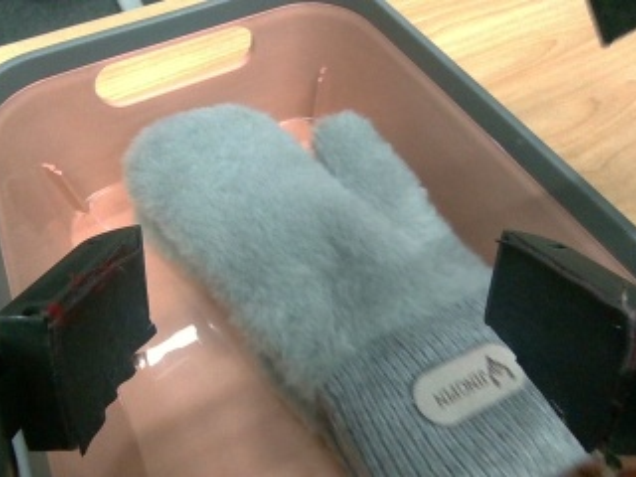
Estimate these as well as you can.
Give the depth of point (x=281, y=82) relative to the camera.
25.3 cm
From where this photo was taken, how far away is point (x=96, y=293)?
7.2 cm
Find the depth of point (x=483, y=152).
18.7 cm
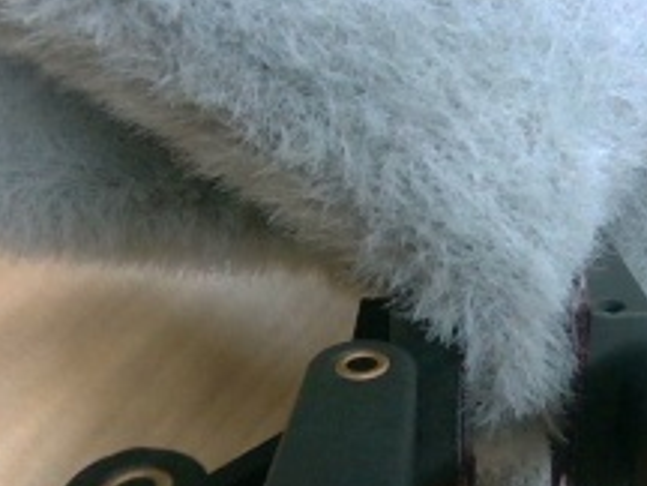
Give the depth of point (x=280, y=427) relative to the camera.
18.1 cm
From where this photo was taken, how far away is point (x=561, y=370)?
8.2 cm
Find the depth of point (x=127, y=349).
18.6 cm
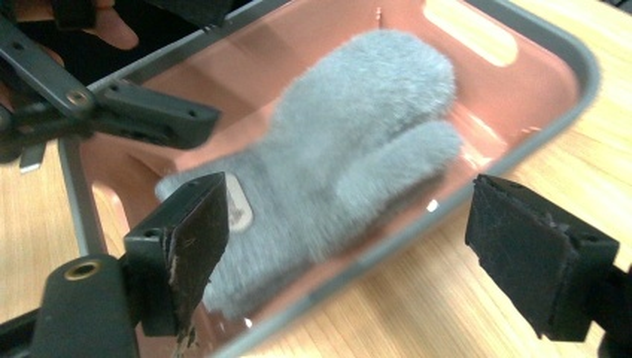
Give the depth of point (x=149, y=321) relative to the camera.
6.7 cm
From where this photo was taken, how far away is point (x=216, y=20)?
18.5 cm
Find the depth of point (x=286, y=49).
26.5 cm
